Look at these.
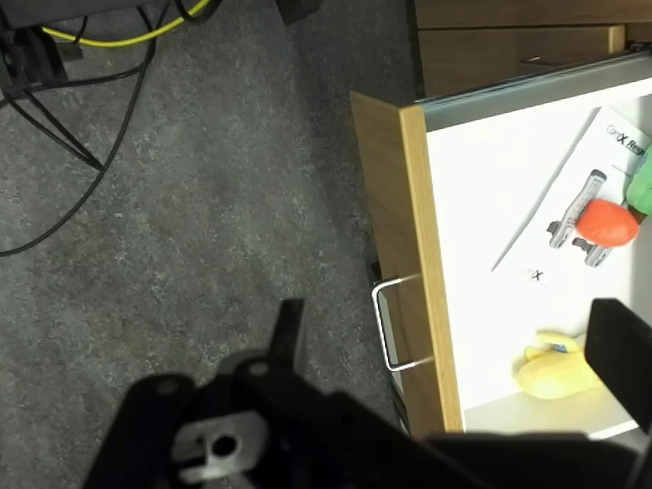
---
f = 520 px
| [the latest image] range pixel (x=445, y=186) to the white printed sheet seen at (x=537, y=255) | 142 mm |
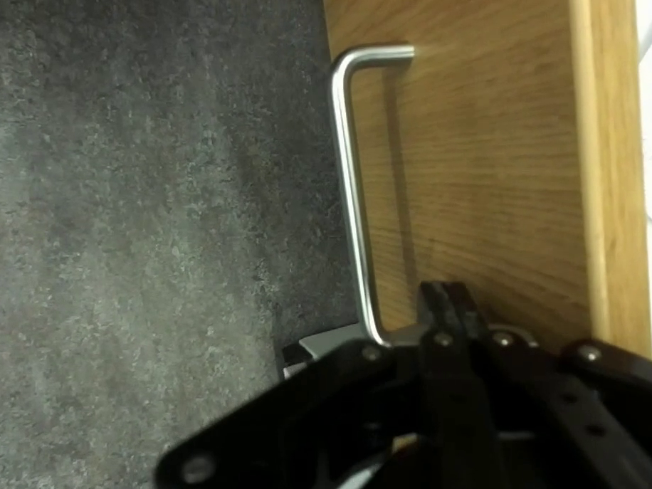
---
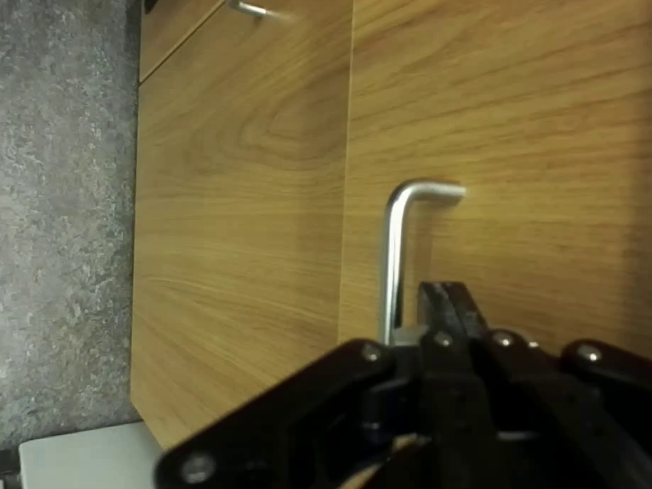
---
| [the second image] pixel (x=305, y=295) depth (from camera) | 988 mm |
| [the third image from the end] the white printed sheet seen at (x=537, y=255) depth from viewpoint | 572 mm |
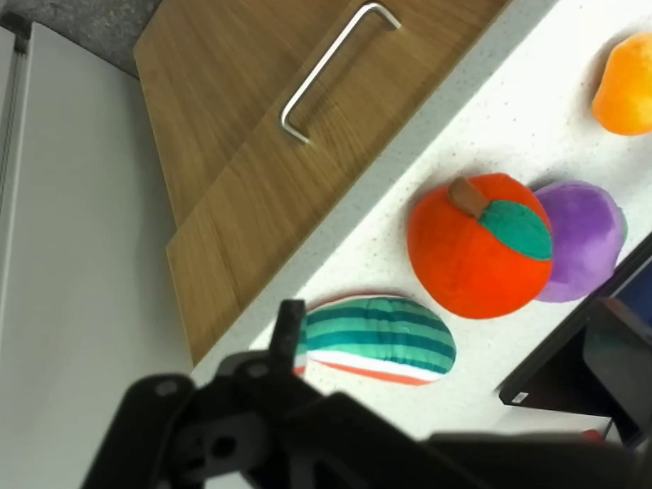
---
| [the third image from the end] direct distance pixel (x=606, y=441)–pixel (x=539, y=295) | 67 mm |
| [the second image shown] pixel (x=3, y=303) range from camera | 826 mm |
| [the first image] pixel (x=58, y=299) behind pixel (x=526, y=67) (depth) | 537 mm |
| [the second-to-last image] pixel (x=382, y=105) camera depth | 232 mm |
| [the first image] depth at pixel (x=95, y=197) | 1173 mm |
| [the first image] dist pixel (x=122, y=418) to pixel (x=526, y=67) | 737 mm |
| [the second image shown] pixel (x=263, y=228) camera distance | 948 mm |
